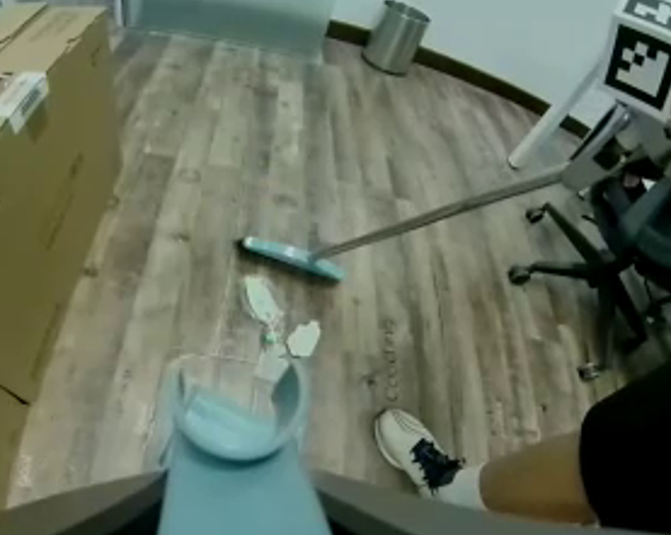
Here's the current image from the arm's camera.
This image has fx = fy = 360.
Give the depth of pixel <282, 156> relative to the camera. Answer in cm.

113.0

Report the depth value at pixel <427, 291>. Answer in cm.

104.1

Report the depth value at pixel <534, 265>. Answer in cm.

117.9

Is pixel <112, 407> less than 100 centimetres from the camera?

Yes

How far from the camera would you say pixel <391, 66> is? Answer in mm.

1736

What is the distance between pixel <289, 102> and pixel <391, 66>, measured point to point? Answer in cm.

71.6

